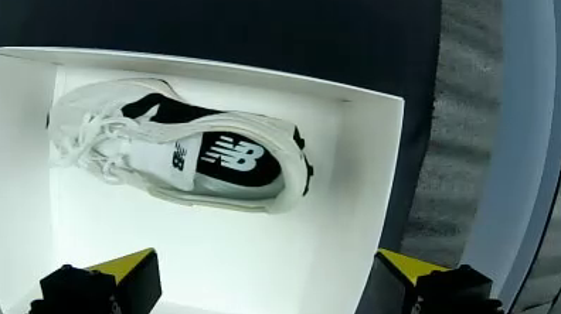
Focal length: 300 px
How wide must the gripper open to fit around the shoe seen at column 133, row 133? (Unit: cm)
Close to 8.7 centimeters.
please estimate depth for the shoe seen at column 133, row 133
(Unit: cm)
Somewhere near 24.3 centimeters.
